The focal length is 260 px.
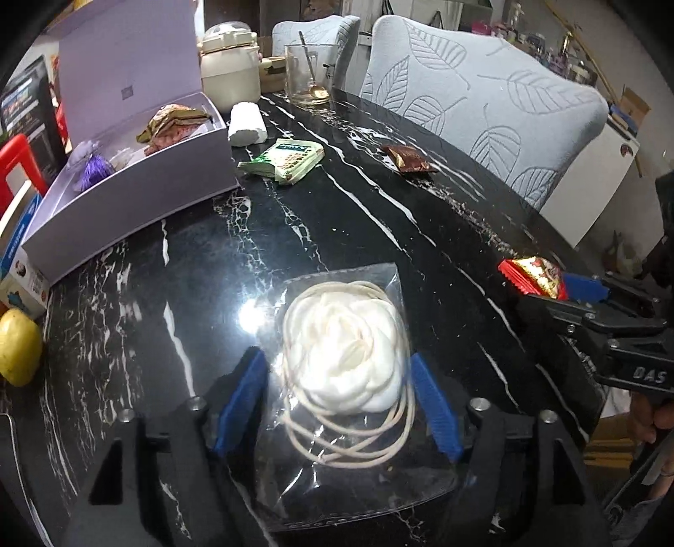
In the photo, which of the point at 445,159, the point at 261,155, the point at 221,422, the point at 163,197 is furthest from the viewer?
the point at 445,159

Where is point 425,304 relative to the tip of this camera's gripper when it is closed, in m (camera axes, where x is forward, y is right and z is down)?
(0.014, 0.052, -0.023)

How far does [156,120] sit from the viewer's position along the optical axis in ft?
0.583

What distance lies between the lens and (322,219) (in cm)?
17.9

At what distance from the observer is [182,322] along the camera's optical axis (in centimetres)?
12.8

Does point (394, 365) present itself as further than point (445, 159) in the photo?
No

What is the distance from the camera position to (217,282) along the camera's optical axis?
0.145m

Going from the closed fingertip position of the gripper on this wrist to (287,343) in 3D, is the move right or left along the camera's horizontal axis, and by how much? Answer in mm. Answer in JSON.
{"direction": "left", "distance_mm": 21}

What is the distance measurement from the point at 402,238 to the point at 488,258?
0.227 feet

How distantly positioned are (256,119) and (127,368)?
0.289 metres

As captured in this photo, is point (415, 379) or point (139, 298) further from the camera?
point (139, 298)

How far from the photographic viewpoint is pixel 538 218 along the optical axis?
21.5 centimetres

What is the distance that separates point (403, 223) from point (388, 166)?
3.37 inches

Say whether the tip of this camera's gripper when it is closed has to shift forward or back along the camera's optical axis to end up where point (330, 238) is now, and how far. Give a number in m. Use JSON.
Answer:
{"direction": "forward", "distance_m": 0.039}

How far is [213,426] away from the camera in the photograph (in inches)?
2.46

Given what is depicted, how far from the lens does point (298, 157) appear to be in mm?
216

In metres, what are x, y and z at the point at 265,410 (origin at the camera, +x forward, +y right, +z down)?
(0.105, -0.032, 0.057)

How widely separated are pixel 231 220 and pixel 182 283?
6.1 centimetres

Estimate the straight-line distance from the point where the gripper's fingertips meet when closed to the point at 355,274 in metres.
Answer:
0.046

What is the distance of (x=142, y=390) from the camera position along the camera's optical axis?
102 millimetres

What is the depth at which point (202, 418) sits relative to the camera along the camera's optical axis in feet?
0.210

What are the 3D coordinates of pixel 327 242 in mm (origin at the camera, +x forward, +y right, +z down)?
(167, -5, -27)

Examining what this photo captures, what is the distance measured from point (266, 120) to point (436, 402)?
1.214 ft

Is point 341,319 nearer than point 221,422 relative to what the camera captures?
No

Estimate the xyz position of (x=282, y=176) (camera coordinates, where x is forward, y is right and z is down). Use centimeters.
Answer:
(19.2, -4.3, -8.7)

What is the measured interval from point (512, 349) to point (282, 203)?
191mm

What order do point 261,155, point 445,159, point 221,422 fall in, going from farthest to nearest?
point 445,159
point 261,155
point 221,422
